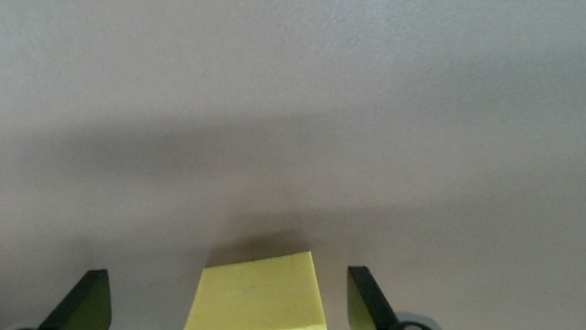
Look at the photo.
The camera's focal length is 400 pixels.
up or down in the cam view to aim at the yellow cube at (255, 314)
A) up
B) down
B
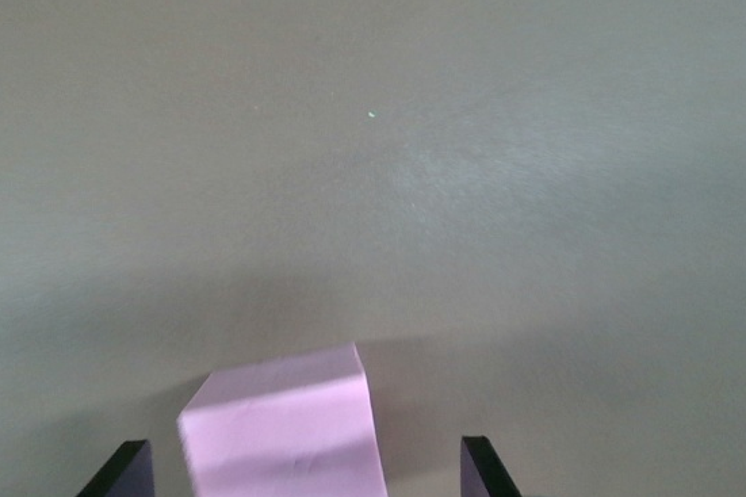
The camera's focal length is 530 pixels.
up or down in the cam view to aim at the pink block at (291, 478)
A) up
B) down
B
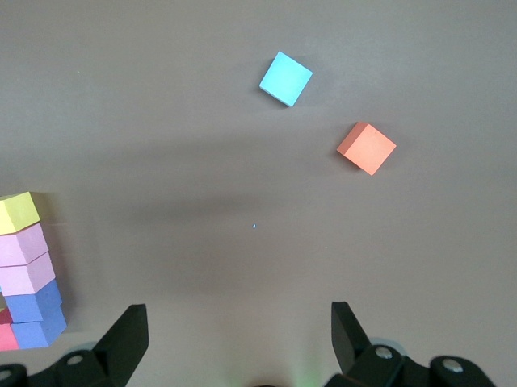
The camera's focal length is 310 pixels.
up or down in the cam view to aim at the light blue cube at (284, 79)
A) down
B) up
B
